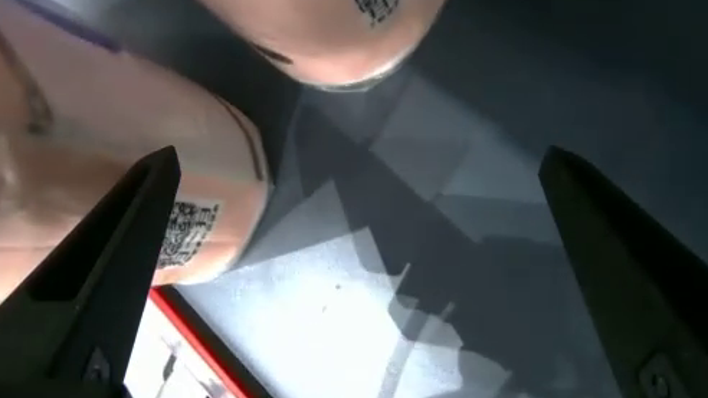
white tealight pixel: not in the image
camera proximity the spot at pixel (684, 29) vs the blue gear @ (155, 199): not in the image
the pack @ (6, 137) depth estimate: 8.9 centimetres
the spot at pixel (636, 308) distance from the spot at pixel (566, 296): 7.0 centimetres
